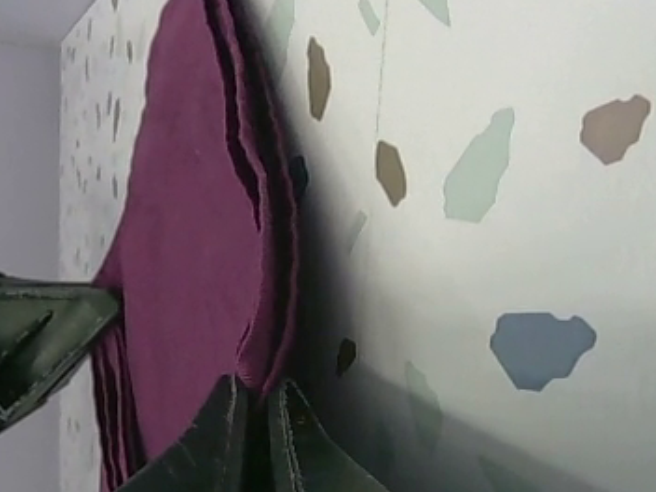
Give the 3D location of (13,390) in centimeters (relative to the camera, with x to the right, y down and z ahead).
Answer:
(-15.3, 7.0, 34.1)

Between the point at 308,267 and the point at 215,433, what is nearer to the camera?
the point at 215,433

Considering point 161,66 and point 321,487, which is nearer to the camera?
point 321,487

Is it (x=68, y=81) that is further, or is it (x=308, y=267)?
(x=68, y=81)

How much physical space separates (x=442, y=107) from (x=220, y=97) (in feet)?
0.29

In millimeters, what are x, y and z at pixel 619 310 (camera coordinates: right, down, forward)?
(35, 8, 91)

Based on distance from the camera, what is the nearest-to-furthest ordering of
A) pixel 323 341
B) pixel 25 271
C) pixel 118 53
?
pixel 323 341 → pixel 118 53 → pixel 25 271

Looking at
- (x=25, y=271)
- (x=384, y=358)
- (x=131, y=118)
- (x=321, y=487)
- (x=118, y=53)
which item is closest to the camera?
(x=321, y=487)

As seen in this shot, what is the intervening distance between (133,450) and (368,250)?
208mm

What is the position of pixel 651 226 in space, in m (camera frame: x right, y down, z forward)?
(0.037, -0.002, 0.087)

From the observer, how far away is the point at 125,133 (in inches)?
14.42

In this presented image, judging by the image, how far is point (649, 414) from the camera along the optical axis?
3.41 inches

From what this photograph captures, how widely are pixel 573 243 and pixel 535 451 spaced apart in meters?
0.03

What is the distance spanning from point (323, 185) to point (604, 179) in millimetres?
79

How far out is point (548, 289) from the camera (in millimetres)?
102

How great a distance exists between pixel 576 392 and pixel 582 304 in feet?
0.04

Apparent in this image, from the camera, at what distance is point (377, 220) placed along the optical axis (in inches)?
5.62

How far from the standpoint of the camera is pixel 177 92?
241mm

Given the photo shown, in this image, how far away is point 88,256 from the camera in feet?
1.61

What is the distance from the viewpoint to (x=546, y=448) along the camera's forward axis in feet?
0.33

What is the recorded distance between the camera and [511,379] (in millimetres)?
108

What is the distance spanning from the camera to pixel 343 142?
156 mm

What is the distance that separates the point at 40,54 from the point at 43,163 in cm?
10.5
